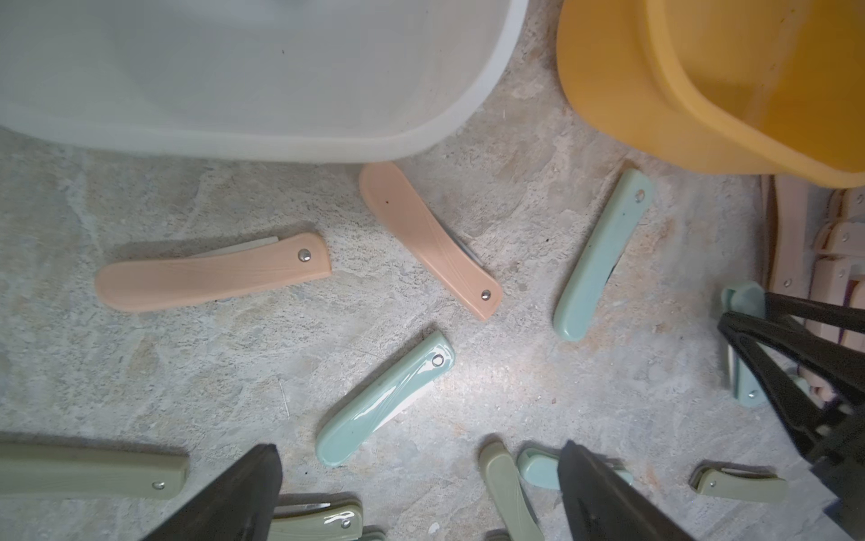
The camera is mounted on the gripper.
> Can you estimate how long the teal knife at column 428, row 361 is?
0.09 meters
> Find the distance between the teal knife at column 428, row 361 and the rounded yellow plastic storage box at column 728, row 85.
0.22 meters
> Guess how far the teal knife at column 428, row 361 is from the lens.
0.17 meters
